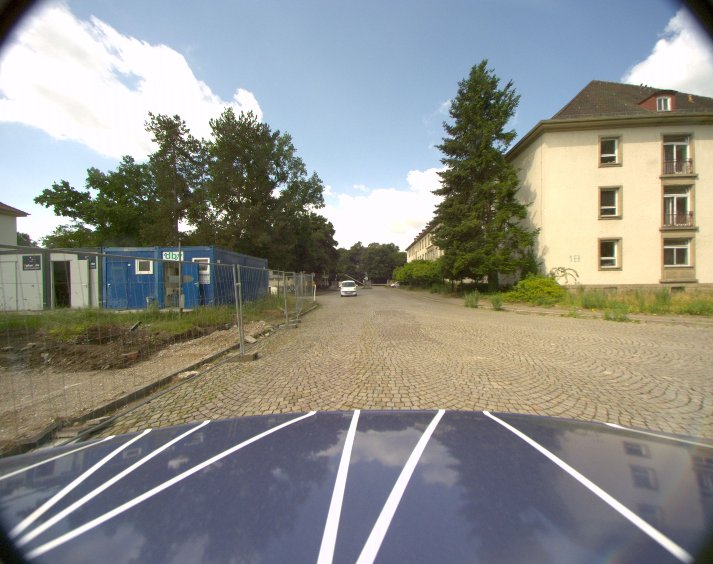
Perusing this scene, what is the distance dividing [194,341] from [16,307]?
34.3ft

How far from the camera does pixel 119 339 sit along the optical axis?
23.0 ft

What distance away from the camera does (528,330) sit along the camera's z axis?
7.95 m

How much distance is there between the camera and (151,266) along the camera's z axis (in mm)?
10717

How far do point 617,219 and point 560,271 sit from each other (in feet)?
16.5

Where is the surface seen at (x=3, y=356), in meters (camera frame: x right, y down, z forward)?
(-7.97, 1.61, 5.64)

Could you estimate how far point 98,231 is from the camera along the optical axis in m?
47.5

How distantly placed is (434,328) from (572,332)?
3981 millimetres

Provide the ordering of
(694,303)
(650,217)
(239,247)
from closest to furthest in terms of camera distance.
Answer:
(694,303) < (650,217) < (239,247)

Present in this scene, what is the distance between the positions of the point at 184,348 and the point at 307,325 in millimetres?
4107

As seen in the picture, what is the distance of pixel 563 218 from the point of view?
1717 cm

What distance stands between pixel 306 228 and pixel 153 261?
3887 cm

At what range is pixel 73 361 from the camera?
5547 mm

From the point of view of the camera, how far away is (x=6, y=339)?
6379 millimetres

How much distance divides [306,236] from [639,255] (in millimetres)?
39967

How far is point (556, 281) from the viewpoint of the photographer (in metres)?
14.0

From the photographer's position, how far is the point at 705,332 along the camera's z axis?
7.64 metres

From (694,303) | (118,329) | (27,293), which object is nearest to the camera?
(118,329)

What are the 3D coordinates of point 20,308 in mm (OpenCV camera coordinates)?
(-14787, 1025, 10964)

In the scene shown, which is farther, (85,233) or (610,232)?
(85,233)

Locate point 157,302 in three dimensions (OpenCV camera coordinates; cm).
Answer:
(-855, 74, 1068)

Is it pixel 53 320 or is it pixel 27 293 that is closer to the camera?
pixel 53 320

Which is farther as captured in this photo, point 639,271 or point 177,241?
point 177,241
